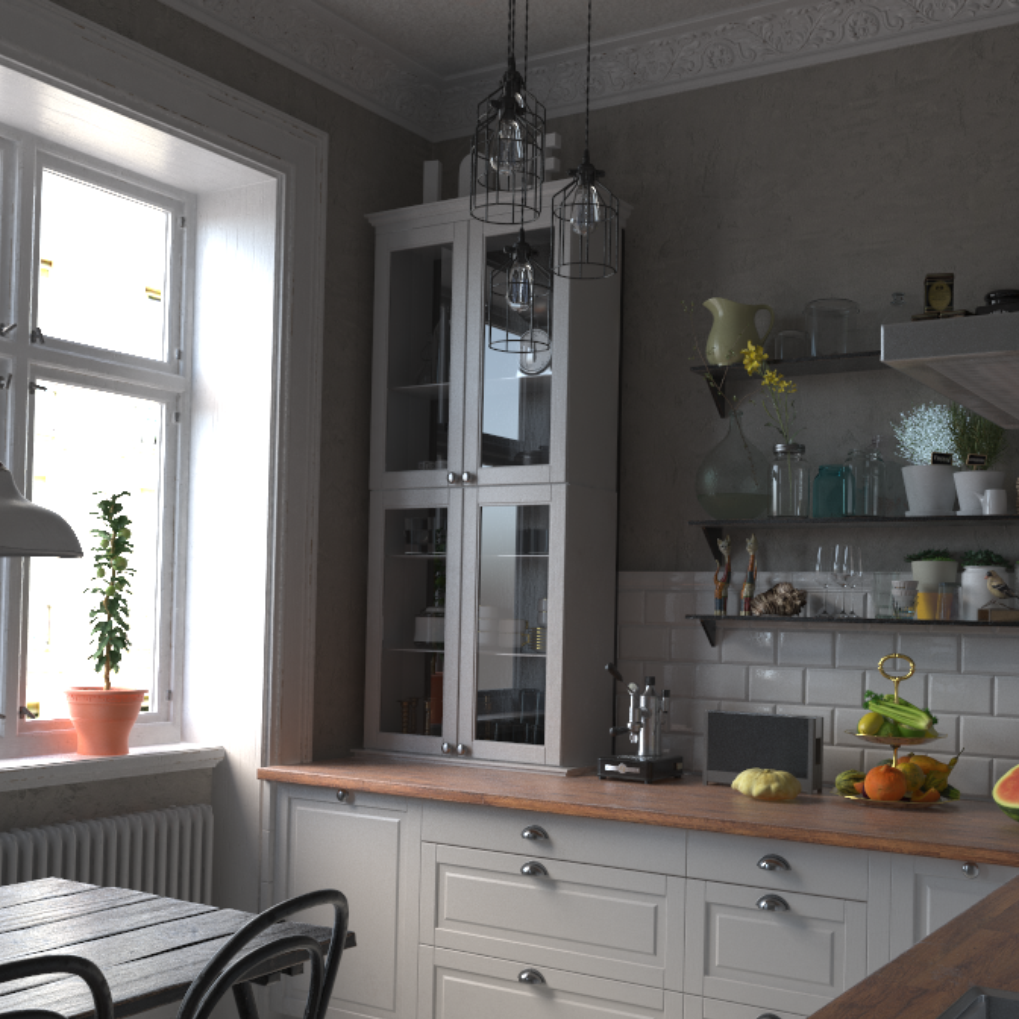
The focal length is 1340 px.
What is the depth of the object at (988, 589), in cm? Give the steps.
Edge pixels: (975, 549), (975, 617)
True size ≈ 19.6 cm
Size in pixels = 617 − 549 = 68 px
Distance = focal length × true size / size in pixels = 1340 × 19.6 / 68 = 386.2 cm
